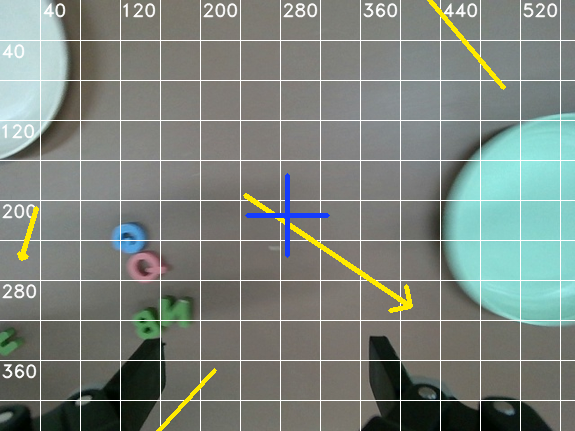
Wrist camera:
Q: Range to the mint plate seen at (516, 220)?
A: It's 336 mm away.
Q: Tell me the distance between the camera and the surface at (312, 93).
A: 330 mm from the camera.
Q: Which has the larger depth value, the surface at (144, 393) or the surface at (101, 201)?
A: I think the surface at (101, 201).
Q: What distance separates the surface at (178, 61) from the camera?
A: It's roughly 330 mm from the lens.
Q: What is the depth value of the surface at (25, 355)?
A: About 389 mm from the camera.
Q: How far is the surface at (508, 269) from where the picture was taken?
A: The camera is 343 mm from the surface at (508, 269).
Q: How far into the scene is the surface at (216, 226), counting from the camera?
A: About 354 mm from the camera.
